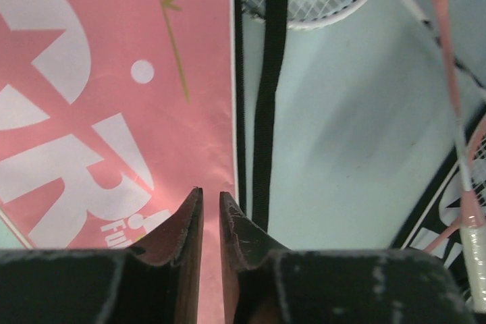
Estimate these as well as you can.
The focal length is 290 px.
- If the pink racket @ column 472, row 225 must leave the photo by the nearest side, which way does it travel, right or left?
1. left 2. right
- 2.
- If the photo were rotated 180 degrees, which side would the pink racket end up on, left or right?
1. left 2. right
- 1.
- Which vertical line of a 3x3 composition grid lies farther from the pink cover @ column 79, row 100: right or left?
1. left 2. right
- 2.
